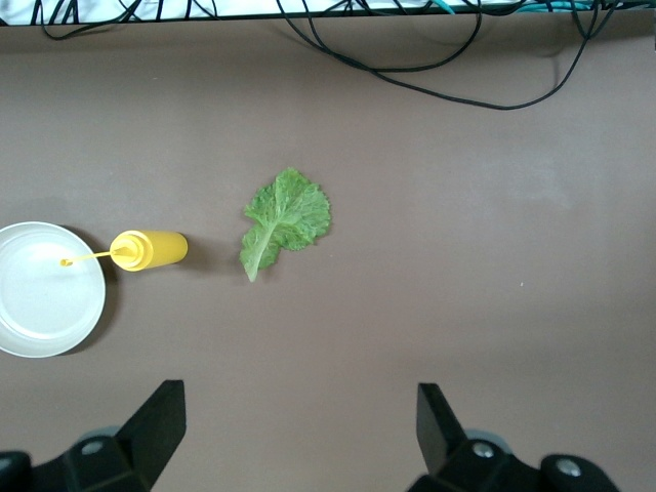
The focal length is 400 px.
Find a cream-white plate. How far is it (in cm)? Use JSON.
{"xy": [45, 290], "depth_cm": 58.9}
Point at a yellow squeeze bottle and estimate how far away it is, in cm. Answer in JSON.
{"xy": [150, 250], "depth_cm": 46.4}
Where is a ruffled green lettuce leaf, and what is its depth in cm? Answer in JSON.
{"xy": [286, 220], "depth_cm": 58.3}
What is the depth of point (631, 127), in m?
0.618
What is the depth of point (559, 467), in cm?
9.5
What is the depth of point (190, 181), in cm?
60.0
